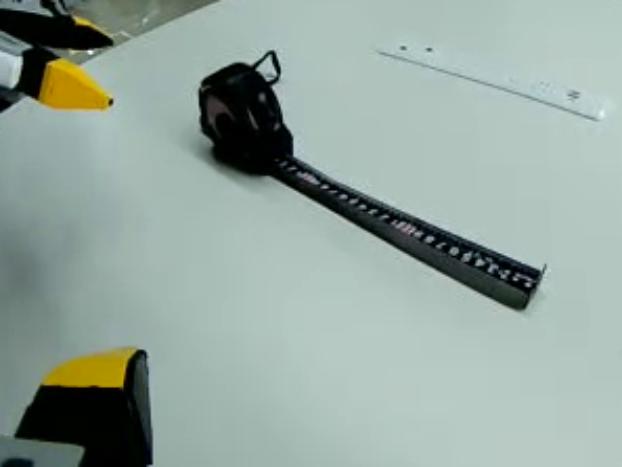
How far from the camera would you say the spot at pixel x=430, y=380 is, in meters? About 0.240 meters from the camera.
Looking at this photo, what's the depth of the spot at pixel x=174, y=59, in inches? Depth: 23.9 inches.
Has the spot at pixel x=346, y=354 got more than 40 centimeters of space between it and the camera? no
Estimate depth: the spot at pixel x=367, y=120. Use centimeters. 42.6 centimeters, roughly.
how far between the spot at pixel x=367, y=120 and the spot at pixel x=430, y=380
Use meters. That's roughly 0.272 meters.
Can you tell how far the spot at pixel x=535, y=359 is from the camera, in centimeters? 23.4 centimeters, roughly.
